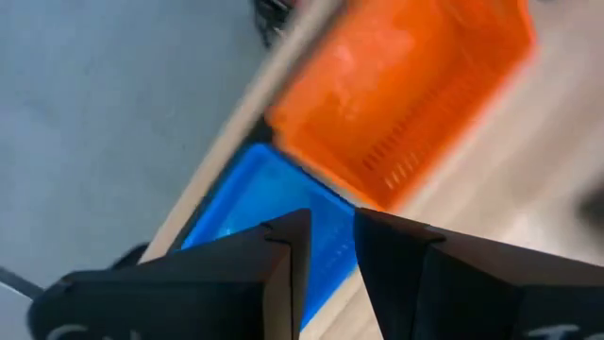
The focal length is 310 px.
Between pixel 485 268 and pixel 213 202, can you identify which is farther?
pixel 213 202

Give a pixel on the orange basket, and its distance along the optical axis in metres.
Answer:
(396, 85), 0.263 metres

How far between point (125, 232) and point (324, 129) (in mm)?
1050

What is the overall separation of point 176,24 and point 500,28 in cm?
95.8

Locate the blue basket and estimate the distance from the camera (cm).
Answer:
(251, 204), 28.7 cm

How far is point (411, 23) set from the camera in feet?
0.832

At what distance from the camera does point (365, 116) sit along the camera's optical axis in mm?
268

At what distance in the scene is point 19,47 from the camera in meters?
0.946

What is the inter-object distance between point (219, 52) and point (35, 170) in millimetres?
748

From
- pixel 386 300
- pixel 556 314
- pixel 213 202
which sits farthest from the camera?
pixel 213 202

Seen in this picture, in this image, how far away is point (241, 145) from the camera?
25.8 centimetres

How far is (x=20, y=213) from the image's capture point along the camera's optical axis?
1051 millimetres

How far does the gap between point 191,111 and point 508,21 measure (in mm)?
925

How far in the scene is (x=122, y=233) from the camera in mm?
1062

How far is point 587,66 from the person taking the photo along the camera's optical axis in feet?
0.855

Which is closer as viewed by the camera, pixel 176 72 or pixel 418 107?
pixel 418 107

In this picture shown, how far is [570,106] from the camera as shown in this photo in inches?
10.49

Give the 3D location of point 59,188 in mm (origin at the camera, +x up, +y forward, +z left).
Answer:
(-54, 1031, 836)

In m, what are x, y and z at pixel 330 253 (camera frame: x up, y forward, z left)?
(-0.070, 0.264, -0.023)
